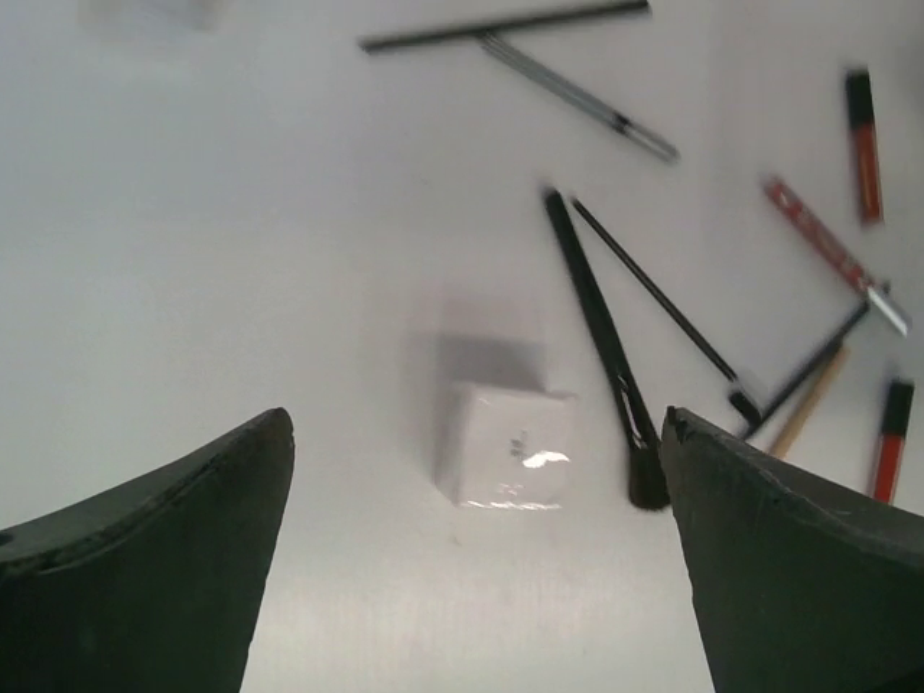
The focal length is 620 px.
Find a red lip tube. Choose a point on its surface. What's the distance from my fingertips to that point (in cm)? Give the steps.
Where the fingertips would meet: at (476, 423), depth ≈ 14.9 cm
Red lip tube: at (859, 100), depth ≈ 40.7 cm
Forward = object depth − fingertip depth = 40.7 − 14.9 = 25.8 cm
Right of the fingertips ≈ 25.2 cm
Down from the fingertips ≈ -18.3 cm
Distance = √(forward² + right² + down²) = √(25.8² + 25.2² + (-18.3)²) = 40.4 cm
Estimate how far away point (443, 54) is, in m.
0.339
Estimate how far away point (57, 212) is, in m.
0.285
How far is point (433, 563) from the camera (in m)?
0.328
